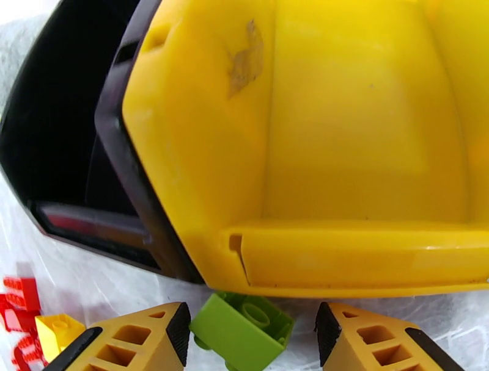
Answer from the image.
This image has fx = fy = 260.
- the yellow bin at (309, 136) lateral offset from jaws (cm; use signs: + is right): 2
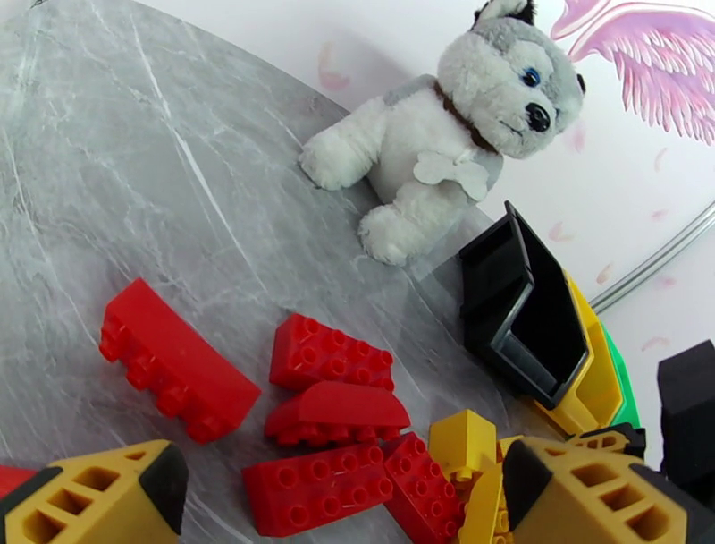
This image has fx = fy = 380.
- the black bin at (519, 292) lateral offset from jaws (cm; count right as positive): 13
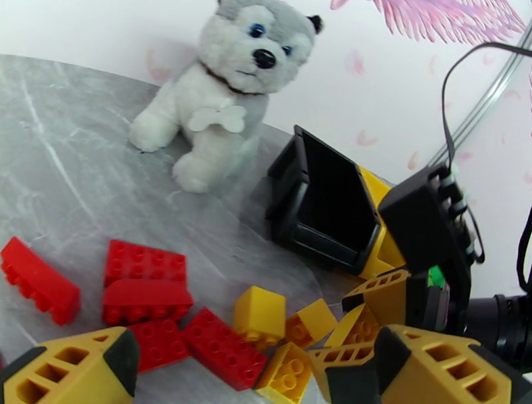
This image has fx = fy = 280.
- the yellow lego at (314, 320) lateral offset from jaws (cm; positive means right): 5
